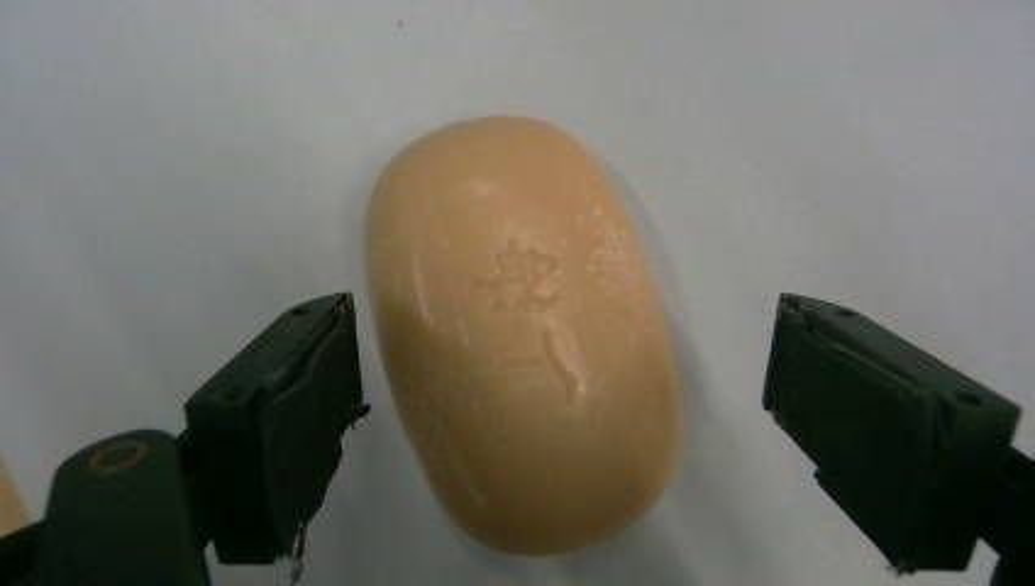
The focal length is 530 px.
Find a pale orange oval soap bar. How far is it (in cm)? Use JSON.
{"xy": [523, 335], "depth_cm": 9.9}
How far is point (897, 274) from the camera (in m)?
0.133
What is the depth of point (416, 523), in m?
0.123
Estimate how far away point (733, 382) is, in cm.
12.9
